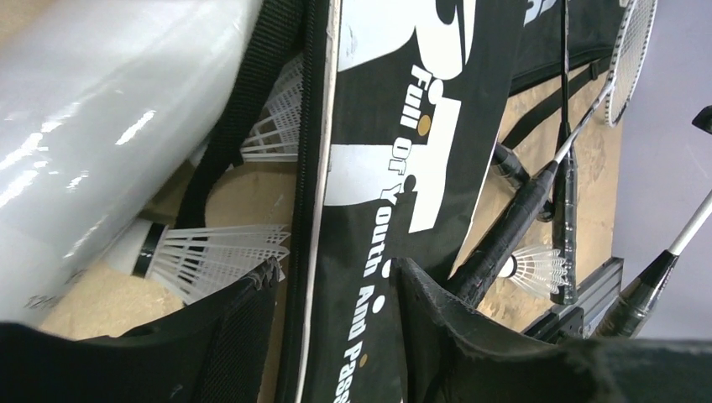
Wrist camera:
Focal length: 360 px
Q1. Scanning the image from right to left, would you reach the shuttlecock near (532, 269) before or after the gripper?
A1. Before.

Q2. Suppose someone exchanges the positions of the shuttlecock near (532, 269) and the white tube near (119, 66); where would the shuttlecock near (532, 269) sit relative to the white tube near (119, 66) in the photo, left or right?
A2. Left.

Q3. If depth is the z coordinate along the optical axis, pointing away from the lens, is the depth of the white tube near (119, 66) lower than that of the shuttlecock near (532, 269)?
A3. Yes.

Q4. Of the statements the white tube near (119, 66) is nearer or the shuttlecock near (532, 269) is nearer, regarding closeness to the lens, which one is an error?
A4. The shuttlecock is nearer.

